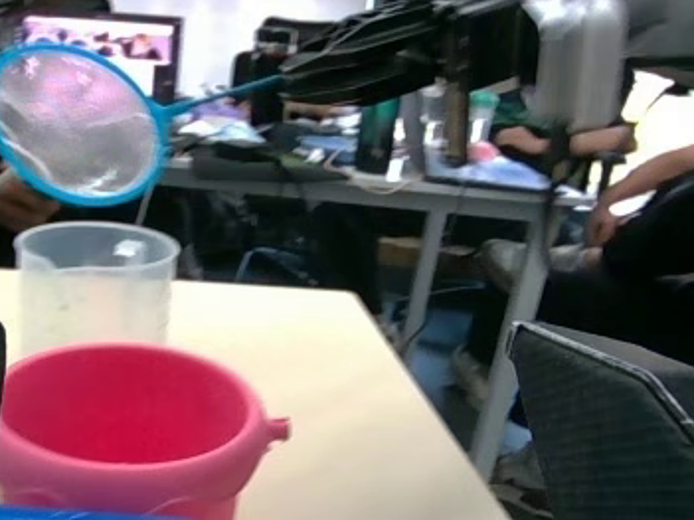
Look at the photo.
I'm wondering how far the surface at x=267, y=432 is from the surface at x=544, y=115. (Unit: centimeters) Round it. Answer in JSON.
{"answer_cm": 18}

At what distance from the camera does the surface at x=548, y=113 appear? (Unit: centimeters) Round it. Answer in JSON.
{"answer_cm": 36}

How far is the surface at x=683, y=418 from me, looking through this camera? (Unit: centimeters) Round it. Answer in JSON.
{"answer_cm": 7}

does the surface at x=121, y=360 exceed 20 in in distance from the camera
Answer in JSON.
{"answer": false}

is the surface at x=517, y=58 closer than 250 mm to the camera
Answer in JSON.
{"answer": false}

